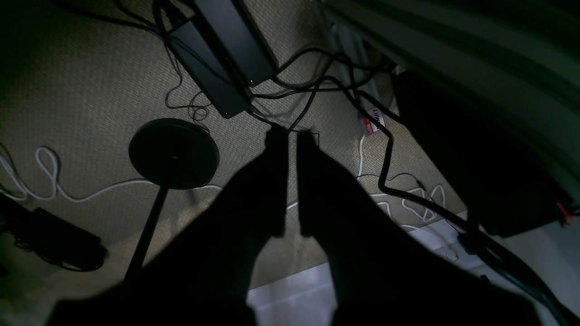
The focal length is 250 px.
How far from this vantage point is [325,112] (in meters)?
0.558

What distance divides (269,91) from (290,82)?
0.048 metres

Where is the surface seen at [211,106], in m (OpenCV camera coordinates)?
(-0.177, -0.126, 0.520)

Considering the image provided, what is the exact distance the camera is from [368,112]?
0.553 meters

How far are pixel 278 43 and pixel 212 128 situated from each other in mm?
231

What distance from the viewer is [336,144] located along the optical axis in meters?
0.611

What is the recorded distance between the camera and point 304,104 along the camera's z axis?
1.775 ft

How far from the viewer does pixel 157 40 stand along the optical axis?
0.434 m

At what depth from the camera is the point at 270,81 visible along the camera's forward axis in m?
0.504

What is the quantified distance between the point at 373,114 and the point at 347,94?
0.081 m

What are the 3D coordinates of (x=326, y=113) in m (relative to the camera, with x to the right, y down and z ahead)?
(0.073, -0.119, 0.560)

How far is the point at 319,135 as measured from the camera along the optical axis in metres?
0.592

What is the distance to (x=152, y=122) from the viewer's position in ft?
1.685

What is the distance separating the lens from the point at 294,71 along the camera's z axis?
1.629ft

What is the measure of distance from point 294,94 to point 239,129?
0.147 meters

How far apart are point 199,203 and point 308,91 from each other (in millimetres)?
408

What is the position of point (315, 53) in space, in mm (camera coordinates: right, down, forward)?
(39, -217, 477)
